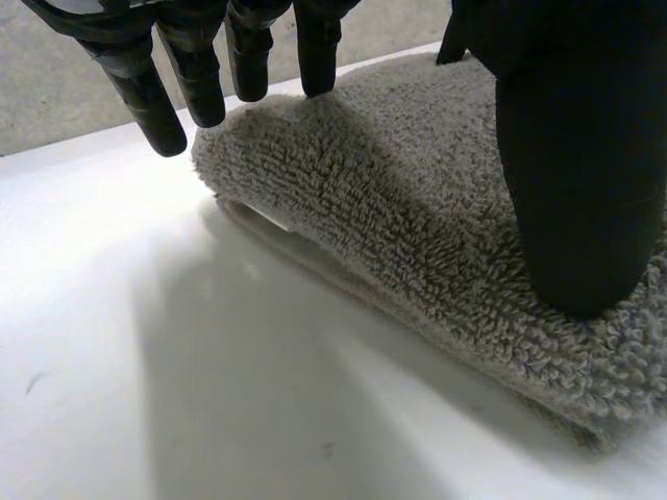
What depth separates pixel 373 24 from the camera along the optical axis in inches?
27.64

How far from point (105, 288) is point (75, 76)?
406mm

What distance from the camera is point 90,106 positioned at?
55.2 centimetres

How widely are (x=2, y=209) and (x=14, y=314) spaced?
181 millimetres

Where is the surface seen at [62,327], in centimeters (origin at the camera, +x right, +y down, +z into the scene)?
(-16.8, 4.6, 25.0)

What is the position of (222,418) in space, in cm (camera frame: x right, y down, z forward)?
(-5.5, 8.1, 20.1)

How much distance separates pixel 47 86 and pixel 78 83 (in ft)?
0.12

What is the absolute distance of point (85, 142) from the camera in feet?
1.75

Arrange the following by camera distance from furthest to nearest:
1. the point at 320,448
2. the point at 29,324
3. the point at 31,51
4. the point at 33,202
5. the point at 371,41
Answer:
the point at 371,41
the point at 31,51
the point at 33,202
the point at 29,324
the point at 320,448

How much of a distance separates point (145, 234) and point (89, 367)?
12.2 centimetres

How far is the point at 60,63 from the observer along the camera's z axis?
51.9 cm

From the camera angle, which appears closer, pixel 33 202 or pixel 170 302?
pixel 170 302

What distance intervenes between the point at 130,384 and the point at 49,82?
1.618 feet

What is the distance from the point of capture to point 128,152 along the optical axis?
474 millimetres

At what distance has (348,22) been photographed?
2.227ft

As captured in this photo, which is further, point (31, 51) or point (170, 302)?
point (31, 51)

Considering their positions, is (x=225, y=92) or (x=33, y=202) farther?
(x=225, y=92)

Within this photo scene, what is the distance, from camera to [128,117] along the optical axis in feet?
1.89

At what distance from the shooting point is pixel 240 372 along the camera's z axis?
22.0cm

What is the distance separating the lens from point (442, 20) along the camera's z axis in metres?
0.77

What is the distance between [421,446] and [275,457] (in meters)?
0.07

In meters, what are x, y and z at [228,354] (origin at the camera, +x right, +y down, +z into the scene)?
(-0.059, 0.057, 0.229)

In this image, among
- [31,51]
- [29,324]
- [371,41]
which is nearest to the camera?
[29,324]
